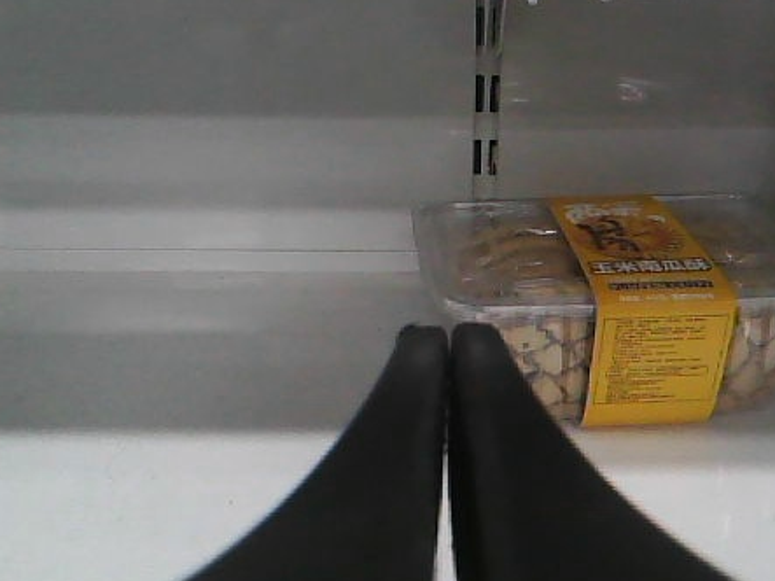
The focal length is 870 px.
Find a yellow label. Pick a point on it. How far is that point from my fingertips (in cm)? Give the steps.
Where the fingertips would meet: at (447, 389), depth: about 12.0 cm
Yellow label: at (623, 307), depth: about 44.0 cm
Ahead = object depth - fingertip depth = 44.0 - 12.0 = 32.0 cm
Right of the fingertips: about 8.9 cm
Down from the fingertips: about 3.8 cm
Total distance = sqrt(ahead^2 + right^2 + down^2) = sqrt(32.0^2 + 8.9^2 + 3.8^2) = 33.4 cm
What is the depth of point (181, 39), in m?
0.618
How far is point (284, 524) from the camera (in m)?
0.072
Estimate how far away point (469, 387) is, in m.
0.097
